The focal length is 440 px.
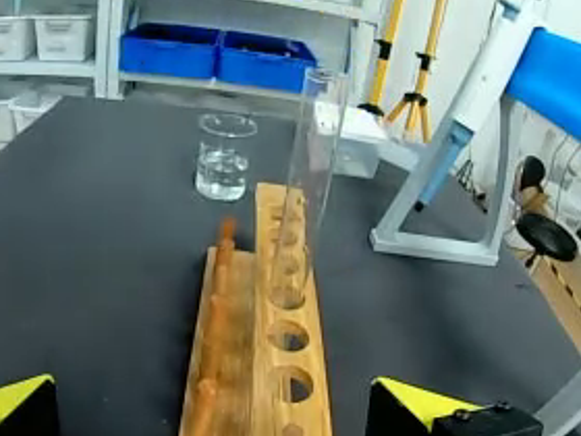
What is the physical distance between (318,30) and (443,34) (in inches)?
29.01

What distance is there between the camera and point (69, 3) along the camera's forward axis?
1.948 meters

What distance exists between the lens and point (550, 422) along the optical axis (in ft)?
0.641

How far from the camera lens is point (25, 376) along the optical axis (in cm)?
23.9

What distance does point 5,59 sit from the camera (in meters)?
1.683

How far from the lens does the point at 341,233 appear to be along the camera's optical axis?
1.583ft

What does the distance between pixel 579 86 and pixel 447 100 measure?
8.004 feet

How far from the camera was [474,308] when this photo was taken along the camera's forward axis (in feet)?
1.348

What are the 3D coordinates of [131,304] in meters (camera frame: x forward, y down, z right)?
(0.324, 0.068, -0.124)

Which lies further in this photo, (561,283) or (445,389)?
(561,283)

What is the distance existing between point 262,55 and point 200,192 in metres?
1.395

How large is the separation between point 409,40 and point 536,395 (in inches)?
90.89

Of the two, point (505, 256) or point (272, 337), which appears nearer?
point (272, 337)

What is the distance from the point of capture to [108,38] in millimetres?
1674

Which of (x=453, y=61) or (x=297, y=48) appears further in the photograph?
(x=453, y=61)

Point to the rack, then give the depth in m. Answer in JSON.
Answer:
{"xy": [260, 327], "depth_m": 0.219}

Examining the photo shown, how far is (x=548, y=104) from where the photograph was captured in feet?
0.928

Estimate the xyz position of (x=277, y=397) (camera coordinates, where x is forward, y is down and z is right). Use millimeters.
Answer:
(182, 79, -4)
